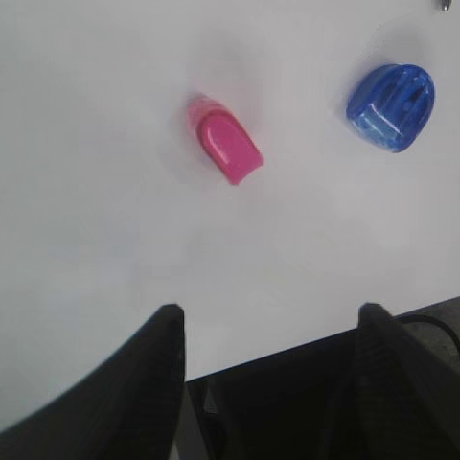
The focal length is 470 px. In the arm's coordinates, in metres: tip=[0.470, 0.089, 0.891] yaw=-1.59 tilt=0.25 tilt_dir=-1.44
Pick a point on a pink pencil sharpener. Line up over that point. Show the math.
Pink pencil sharpener: at (222, 136)
Where the gripper would land: (207, 198)
Gap right in the picture ≈ 0.003 m
Gap up in the picture ≈ 0.036 m
Picture right, in the arm's axes = (cos(yaw), sin(yaw)) = (cos(-1.59), sin(-1.59)) = (-0.019, -1.000)
Picture up, in the arm's axes = (-sin(yaw), cos(yaw)) = (1.000, -0.019)
Move = gap right * picture right + gap up * picture up = 0.003 * (-0.019, -1.000) + 0.036 * (1.000, -0.019) = (0.036, -0.004) m
New position = tip + move = (0.470, 0.089) + (0.036, -0.004) = (0.506, 0.085) m
Length of the move = sqrt(0.036^2 + (-0.004)^2) = 0.036 m
Already lined up (within 0.02 m)? 0.036 >= 0.02, so no
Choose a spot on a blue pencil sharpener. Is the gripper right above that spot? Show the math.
Blue pencil sharpener: at (389, 109)
Where the gripper would land: (207, 198)
Gap right in the picture ≈ 0.089 m
Gap up in the picture ≈ 0.043 m
Picture right, in the arm's axes = (cos(yaw), sin(yaw)) = (cos(-1.59), sin(-1.59)) = (-0.019, -1.000)
Picture up, in the arm's axes = (-sin(yaw), cos(yaw)) = (1.000, -0.019)
Move = gap right * picture right + gap up * picture up = 0.089 * (-0.019, -1.000) + 0.043 * (1.000, -0.019) = (0.041, -0.090) m
New position = tip + move = (0.470, 0.089) + (0.041, -0.090) = (0.511, -0.001) m
Length of the move = sqrt(0.041^2 + (-0.090)^2) = 0.099 m
Lined up (within 0.02 m)? 0.099 >= 0.02, so no
